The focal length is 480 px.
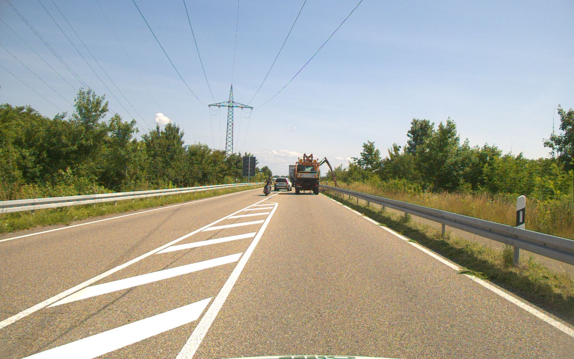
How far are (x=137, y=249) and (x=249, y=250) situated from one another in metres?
2.31

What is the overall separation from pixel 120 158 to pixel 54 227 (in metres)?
21.7

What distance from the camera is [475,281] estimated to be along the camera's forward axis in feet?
24.0

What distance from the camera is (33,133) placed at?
87.5ft

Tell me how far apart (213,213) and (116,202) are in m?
4.04

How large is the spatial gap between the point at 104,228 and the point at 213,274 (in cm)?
738

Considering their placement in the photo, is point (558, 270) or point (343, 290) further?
point (558, 270)

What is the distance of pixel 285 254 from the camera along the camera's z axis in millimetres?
9798

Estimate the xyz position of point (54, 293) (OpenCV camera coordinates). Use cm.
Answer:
(-308, 144, 626)

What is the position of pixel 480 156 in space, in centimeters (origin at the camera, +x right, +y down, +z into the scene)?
(1466, -152, 3746)

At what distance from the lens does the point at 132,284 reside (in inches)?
282

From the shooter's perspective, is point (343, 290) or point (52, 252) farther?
point (52, 252)

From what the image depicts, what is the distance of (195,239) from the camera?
38.7ft

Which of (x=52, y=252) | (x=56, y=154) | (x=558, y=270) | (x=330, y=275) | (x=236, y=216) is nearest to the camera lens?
(x=330, y=275)

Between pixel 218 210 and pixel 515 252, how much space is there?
15468 mm

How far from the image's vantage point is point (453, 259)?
9.33m

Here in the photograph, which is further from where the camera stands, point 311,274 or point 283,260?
point 283,260

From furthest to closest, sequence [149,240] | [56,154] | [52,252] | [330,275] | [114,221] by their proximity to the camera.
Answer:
[56,154] > [114,221] > [149,240] > [52,252] > [330,275]

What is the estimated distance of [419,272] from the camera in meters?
8.01

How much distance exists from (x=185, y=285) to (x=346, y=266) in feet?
9.58

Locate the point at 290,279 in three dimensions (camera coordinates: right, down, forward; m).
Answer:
(-0.02, 1.49, 7.33)

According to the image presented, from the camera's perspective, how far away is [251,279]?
24.0ft

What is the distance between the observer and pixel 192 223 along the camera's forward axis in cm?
1584
